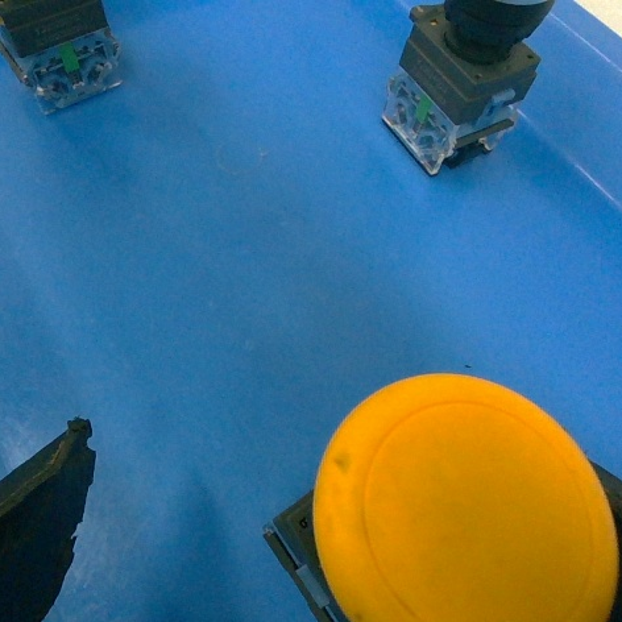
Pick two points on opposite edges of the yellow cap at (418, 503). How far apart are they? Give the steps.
Actual size ~ 3.9 cm
Opposite edges: (314, 503), (608, 503)
Size in the image = 608 - 314 = 294 px
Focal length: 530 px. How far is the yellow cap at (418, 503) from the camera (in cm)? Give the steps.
Depth = focal length * actual size / size in the image = 530 * 3.9 / 294 = 7.0 cm
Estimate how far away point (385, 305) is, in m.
0.160
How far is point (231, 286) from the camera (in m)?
0.160
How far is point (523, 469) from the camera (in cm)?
6.7
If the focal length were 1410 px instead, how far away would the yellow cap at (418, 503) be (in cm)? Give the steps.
Depth = focal length * actual size / size in the image = 1410 * 3.9 / 294 = 18.7 cm
